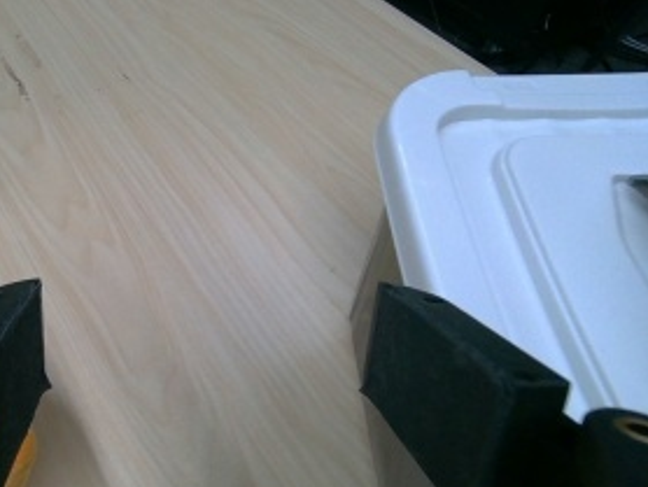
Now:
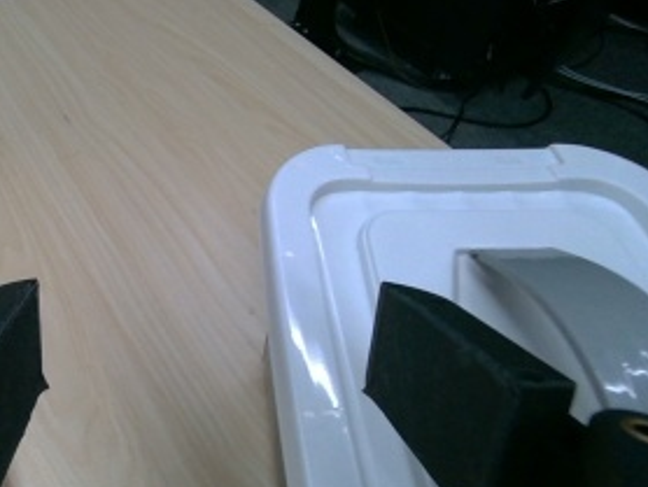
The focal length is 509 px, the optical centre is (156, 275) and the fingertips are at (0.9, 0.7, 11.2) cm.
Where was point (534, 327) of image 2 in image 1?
out of view
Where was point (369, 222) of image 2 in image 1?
[506, 149]
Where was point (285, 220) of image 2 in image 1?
[411, 146]
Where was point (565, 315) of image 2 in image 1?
out of view
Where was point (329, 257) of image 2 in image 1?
[464, 187]
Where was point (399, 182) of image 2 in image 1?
[534, 109]
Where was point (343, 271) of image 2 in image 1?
[481, 202]
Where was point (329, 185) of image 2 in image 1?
[456, 111]
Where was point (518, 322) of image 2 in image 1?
out of view
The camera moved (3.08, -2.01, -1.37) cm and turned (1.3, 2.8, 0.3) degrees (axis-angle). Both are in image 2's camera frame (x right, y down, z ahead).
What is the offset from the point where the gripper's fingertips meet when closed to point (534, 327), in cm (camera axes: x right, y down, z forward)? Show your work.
Match in image 1: out of view, so can't triangulate
Depth ~ 14.9 cm
Right of the camera ~ 11.2 cm
Down from the camera ~ 1.6 cm
From the fingertips = (right, down, depth) - fingertips = (11.2, 1.6, 14.9) - (0.9, 0.7, 11.2) = (10.3, 0.9, 3.7) cm
Between the fingers? no
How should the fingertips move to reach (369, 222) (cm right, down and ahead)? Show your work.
Match in image 1: (506, 149)
Lens distortion: small
With the camera's turn undone = (506, 149) rotated by (-1.3, -2.8, -0.3) degrees = (468, 163)
Disparity in x = 468 - 369 = 99 px
Pixels from centre = 468 - 156 = 312 px
Depth = (focal length * move right - pixels from centre * move ahead) / disparity = (509 * 3.08 - 312 * (-1.37)) / 99 = (1567.72 - (-427.44)) / 99 = 1995.16 / 99 = 20.2 cm
Right of the camera = (x - centre x) * depth / focal length = (369 - 156) * 20.2 / 509 = 8.5 cm
Down from the camera = (y - centre y) * depth / focal length = (222 - 275) * 20.2 / 509 = -2.1 cm
From the fingertips = (right, down, depth) - fingertips = (8.5, -2.1, 20.2) - (0.9, 0.7, 11.2) = (7.6, -2.8, 9.0) cm
Between the fingers? no
